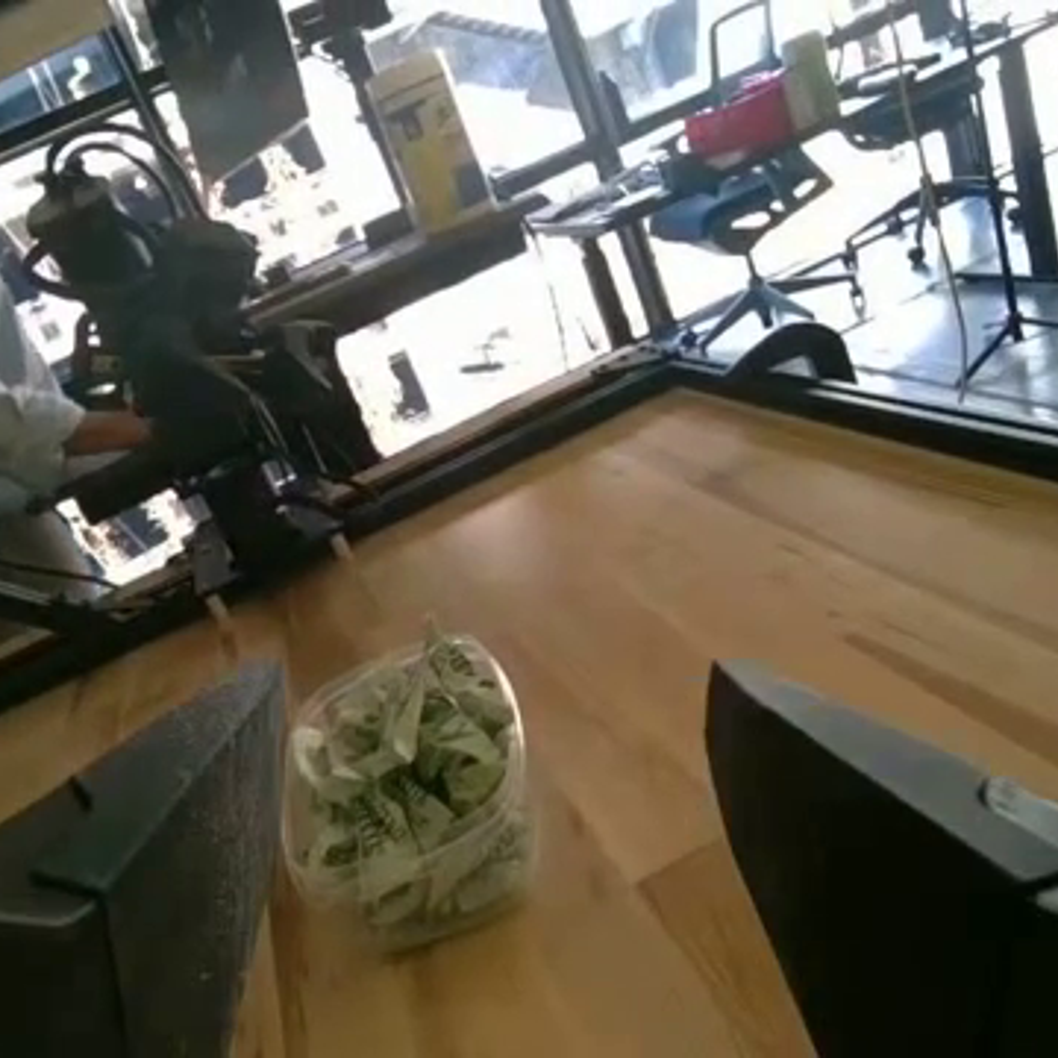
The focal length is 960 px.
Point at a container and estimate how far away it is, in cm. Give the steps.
Location: (412, 89)
Opposite edges: (399, 64), (458, 221)
Size in pixels = sqrt((458 - 399)^2 + (221 - 64)^2) = 168 px
Actual size: about 20.1 cm
Distance from the camera = focal length * actual size / size in pixels = 960 * 20.1 / 168 = 114.9 cm
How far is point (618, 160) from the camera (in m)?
3.341
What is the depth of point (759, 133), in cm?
241.4
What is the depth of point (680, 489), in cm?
60.2
